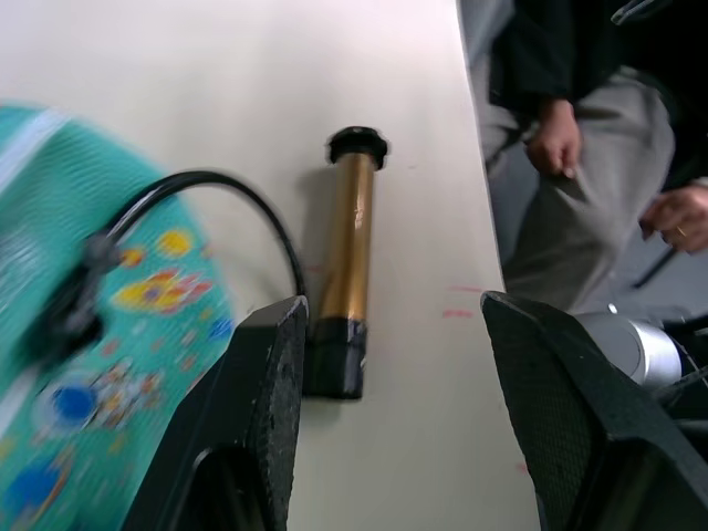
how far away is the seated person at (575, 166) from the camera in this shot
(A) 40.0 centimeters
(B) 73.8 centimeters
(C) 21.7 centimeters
(B)
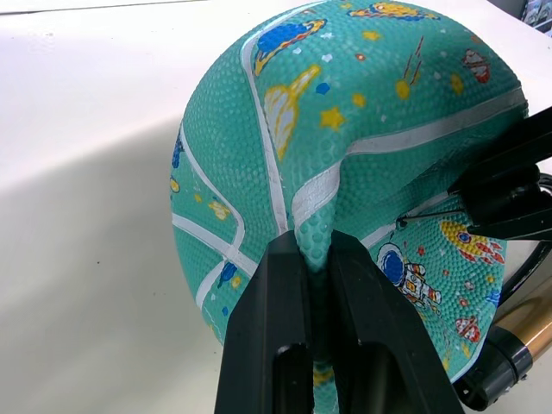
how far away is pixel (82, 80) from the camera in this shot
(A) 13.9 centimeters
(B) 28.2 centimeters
(B)
